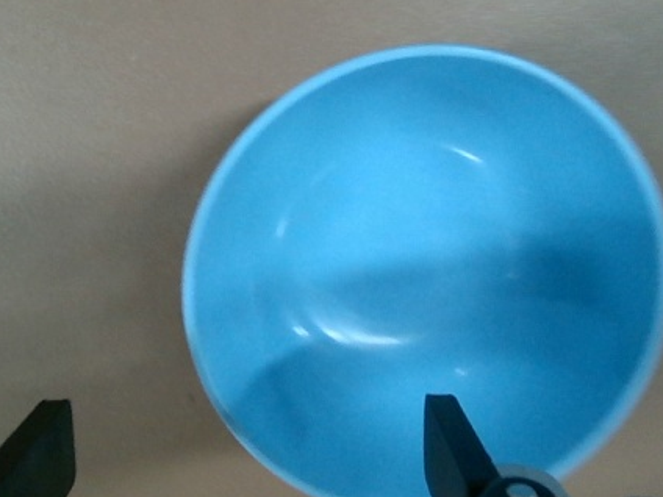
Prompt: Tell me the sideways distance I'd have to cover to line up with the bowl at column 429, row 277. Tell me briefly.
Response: Roughly 6 centimetres to the right.

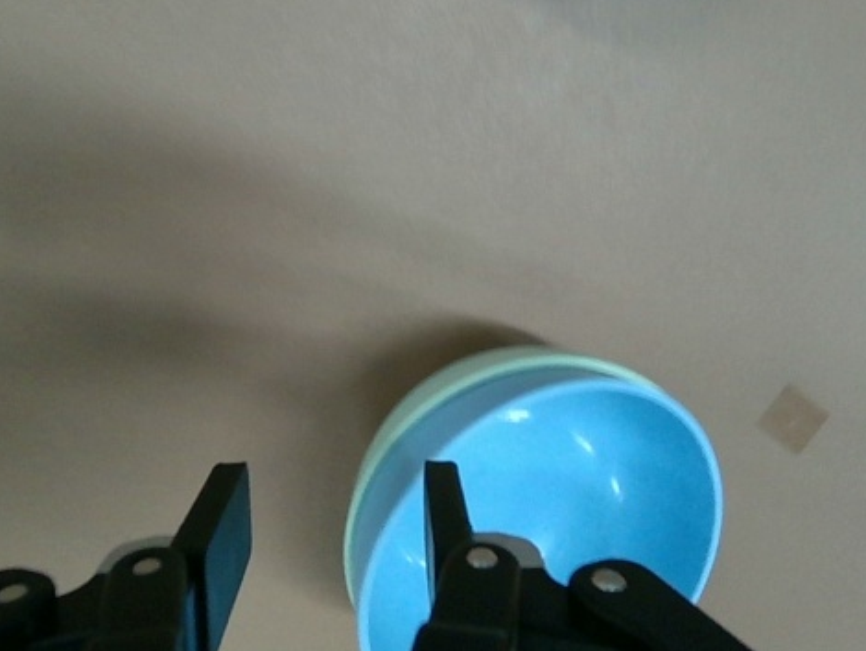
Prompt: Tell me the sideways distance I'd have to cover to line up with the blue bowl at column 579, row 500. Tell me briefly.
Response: Roughly 9 centimetres to the right.

